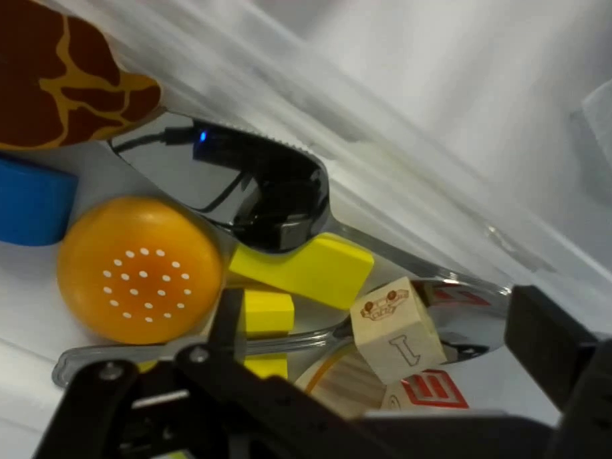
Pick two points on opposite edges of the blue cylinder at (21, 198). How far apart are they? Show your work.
True size ≈ 3.4 cm
Edges: (8, 243), (32, 162)
Size in the image = √((32 - 8)² + (243 - 162)²) = 84 px
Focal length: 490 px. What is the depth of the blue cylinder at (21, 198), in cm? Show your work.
Distance from the camera = focal length · true size / size in the image = 490 · 3.4 / 84 = 19.8 cm
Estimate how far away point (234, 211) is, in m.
0.20
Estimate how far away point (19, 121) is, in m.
0.18
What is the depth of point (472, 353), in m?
0.26
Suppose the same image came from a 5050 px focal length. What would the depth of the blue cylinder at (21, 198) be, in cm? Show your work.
Distance from the camera = focal length · true size / size in the image = 5050 · 3.4 / 84 = 204.4 cm
